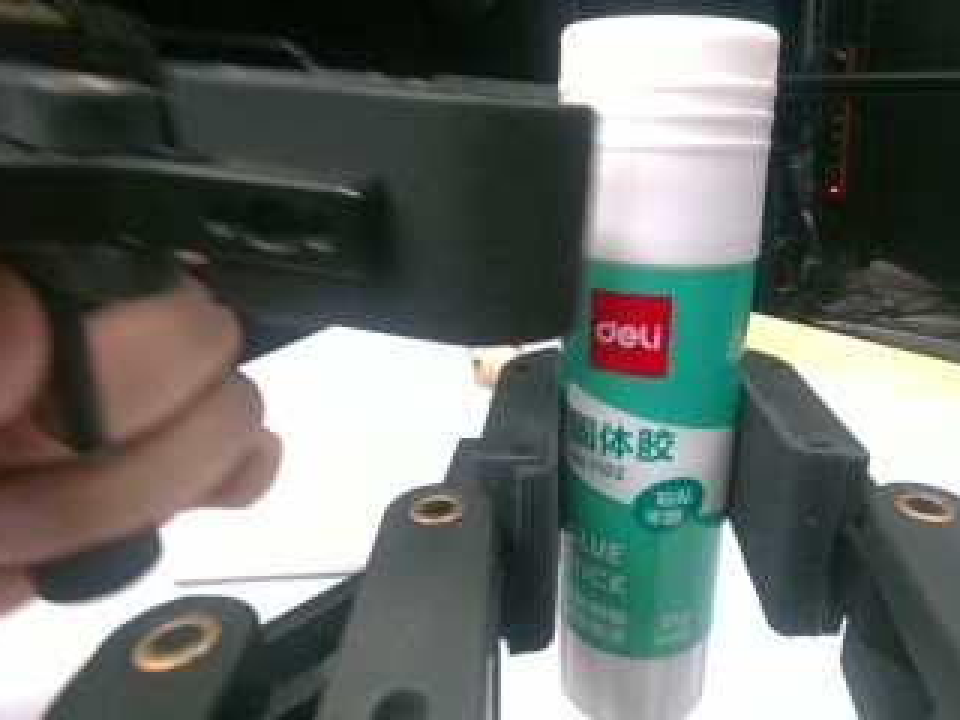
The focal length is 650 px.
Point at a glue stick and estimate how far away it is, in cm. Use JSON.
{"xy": [673, 73], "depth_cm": 6.5}
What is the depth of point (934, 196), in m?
1.756
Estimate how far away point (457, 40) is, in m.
1.324
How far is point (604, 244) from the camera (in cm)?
7.2
